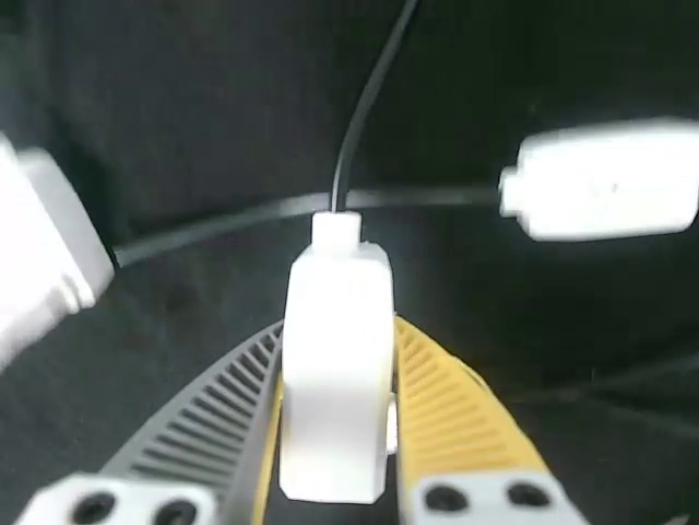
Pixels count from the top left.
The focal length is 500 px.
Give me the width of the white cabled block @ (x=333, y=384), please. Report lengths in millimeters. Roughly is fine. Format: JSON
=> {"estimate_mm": 24}
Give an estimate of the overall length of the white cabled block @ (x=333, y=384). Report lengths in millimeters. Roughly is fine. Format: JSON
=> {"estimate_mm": 67}
